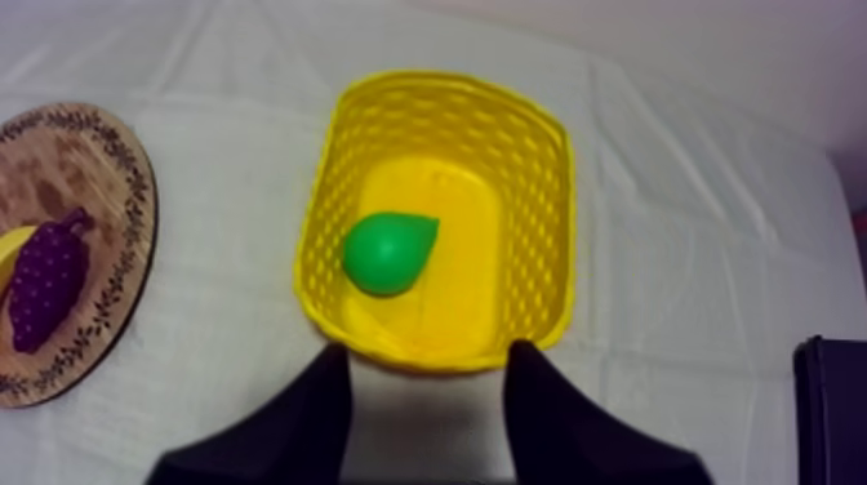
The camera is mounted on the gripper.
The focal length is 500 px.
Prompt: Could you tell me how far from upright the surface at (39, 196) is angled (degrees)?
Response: 90

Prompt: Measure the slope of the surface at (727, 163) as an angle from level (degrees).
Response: 0

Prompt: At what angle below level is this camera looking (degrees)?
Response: 65

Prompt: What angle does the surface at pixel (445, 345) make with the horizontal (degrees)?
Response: 0

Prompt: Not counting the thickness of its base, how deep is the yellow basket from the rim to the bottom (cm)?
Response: 9.9

